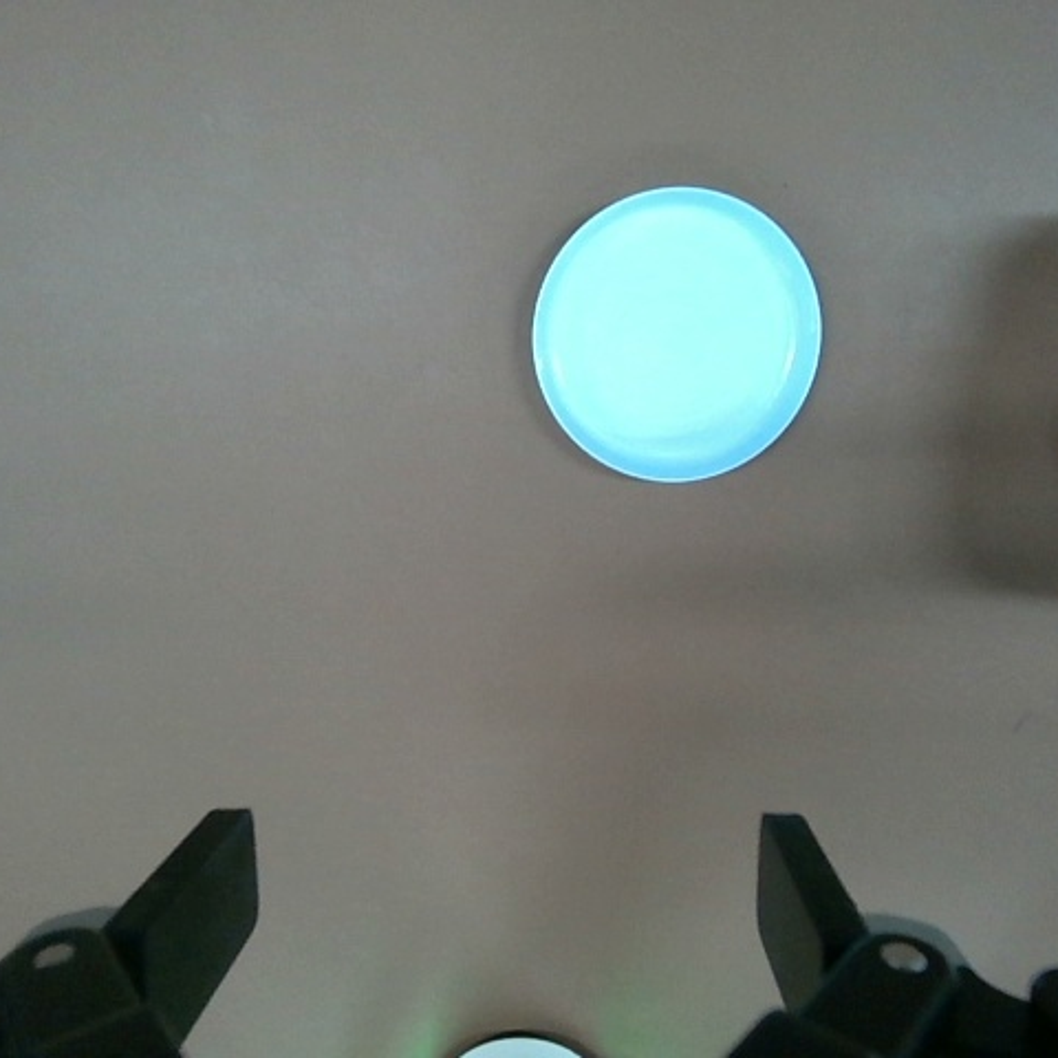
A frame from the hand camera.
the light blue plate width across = 186 millimeters.
